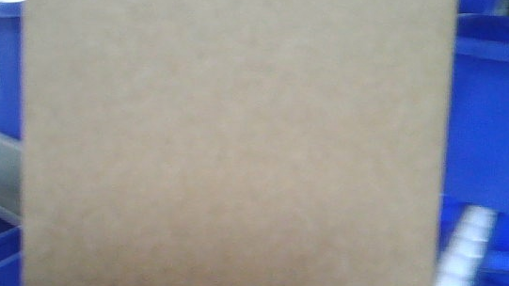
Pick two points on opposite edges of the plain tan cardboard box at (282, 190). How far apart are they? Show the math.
True size ≈ 6.6 cm
Edge pixels: (23, 190), (438, 190)
Size in pixels = 438 - 23 = 415 px
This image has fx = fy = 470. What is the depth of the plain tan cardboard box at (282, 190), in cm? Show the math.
Distance from the camera = focal length · true size / size in pixels = 470 · 6.6 / 415 = 7.5 cm
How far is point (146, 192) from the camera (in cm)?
7.4
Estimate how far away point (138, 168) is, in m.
0.074
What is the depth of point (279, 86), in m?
0.070
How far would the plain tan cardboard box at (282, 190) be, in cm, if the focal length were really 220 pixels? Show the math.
Distance from the camera = focal length · true size / size in pixels = 220 · 6.6 / 415 = 3.5 cm
